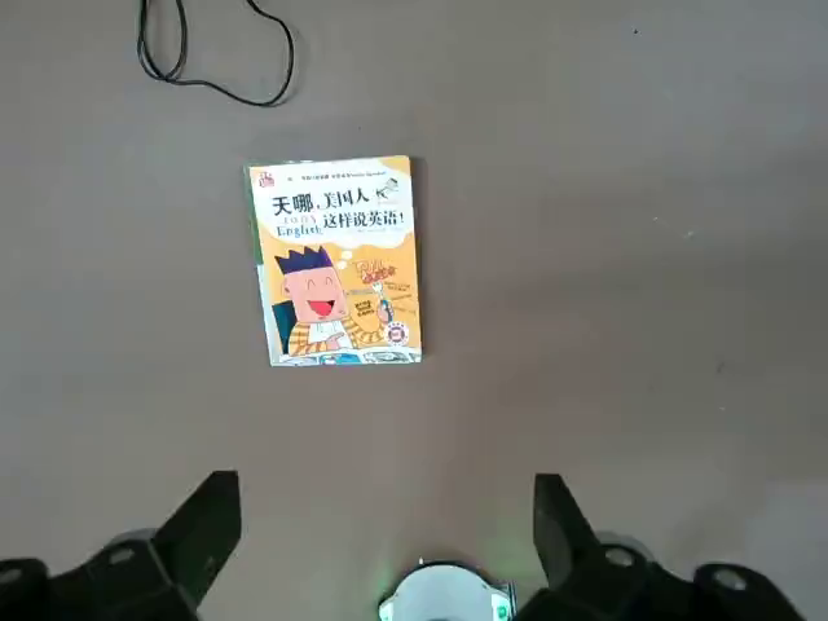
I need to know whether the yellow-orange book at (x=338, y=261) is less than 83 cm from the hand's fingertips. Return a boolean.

True

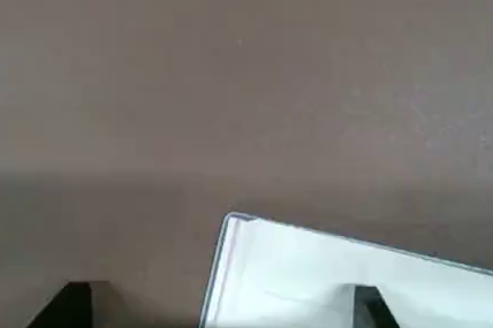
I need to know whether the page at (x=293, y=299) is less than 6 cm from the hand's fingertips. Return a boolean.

True

